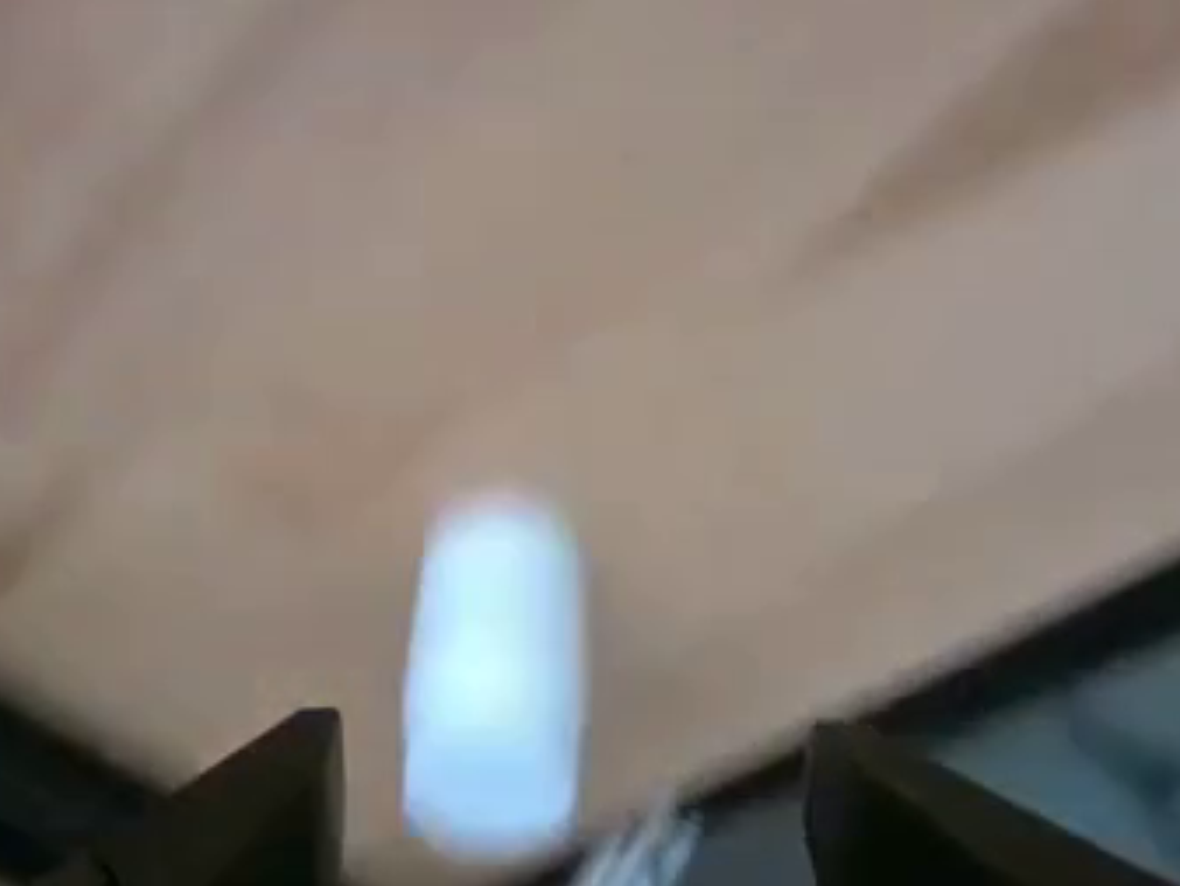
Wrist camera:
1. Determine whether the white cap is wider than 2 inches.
no
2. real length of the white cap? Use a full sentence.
Judging from the image, the white cap is about 3.4 inches long.
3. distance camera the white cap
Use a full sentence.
The distance from the camera to the white cap is 9.9 inches.
